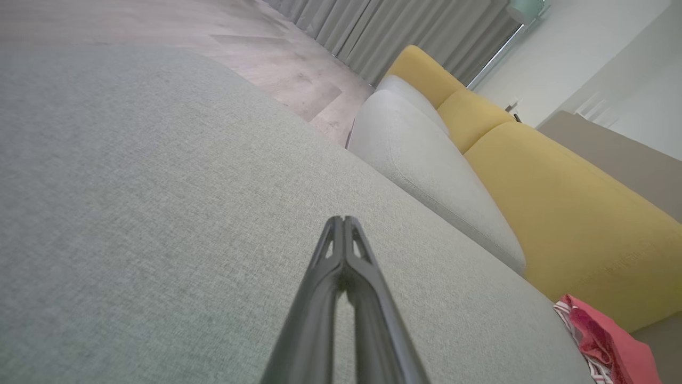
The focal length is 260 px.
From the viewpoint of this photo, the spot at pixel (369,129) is 948 mm away.
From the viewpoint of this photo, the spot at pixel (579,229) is 731 mm away.
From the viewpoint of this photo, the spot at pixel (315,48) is 2860 mm away.
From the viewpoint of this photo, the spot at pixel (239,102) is 313 mm away.
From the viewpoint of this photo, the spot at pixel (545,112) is 1649 mm away.
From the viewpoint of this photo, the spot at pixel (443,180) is 697 mm away.
